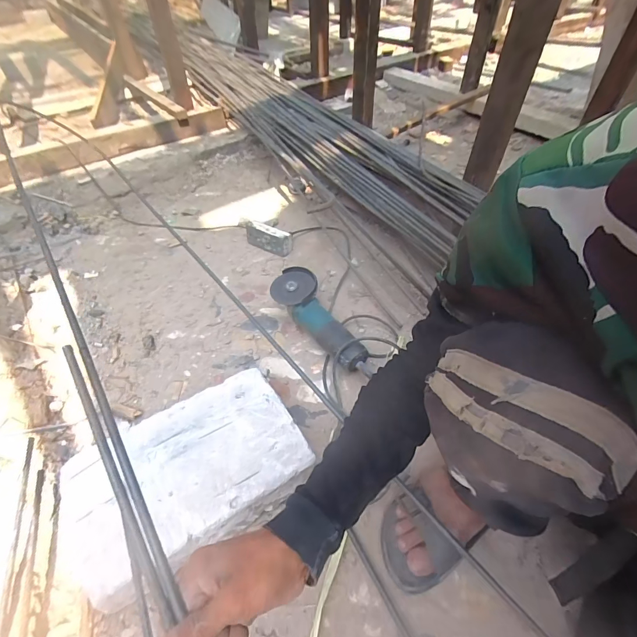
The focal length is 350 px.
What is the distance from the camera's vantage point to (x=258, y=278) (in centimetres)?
90.5

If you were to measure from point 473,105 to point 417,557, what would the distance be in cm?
163.0

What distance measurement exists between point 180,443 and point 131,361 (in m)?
0.317

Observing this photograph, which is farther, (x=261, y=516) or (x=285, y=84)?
(x=285, y=84)

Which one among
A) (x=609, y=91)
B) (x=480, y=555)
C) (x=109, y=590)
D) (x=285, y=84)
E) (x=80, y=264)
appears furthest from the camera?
(x=285, y=84)

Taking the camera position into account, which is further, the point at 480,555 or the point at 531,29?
the point at 531,29

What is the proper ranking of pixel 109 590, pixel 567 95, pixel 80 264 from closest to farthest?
pixel 109 590 < pixel 80 264 < pixel 567 95

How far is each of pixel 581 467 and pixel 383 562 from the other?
1.351ft

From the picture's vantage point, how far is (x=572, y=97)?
5.393 feet

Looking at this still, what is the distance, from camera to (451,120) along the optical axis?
1.520 m

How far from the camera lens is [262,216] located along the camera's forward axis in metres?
1.064

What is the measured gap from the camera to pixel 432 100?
152.6cm

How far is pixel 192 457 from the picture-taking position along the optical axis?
0.503 metres

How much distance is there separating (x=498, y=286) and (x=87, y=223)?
1279mm

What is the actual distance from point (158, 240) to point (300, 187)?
0.491 m

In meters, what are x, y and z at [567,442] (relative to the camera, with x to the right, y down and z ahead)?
(0.128, 0.064, 0.179)

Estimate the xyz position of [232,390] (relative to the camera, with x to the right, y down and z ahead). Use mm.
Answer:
(-143, 119, 577)

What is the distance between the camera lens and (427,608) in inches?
18.12

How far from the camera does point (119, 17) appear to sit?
1.931 m

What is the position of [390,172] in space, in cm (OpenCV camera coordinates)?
(20.4, -41.3, 98.3)

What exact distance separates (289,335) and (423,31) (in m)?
2.129

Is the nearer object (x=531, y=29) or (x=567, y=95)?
(x=531, y=29)

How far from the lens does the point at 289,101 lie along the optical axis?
1368 mm
